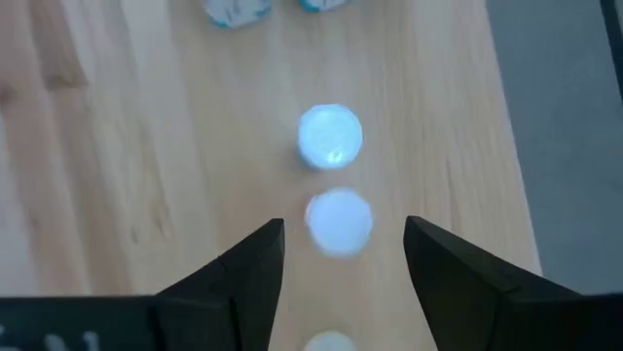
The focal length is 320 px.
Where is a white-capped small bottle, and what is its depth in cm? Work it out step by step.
Location: (339, 223)
Edges: (339, 188), (339, 256)
Apparent size = 256 - 188 = 68 px
Real size ≈ 2.8 cm
Distance = focal length · real size / apparent size = 320 · 2.8 / 68 = 13.2 cm
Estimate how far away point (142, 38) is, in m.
0.319
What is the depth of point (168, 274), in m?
0.314
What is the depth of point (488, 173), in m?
0.202
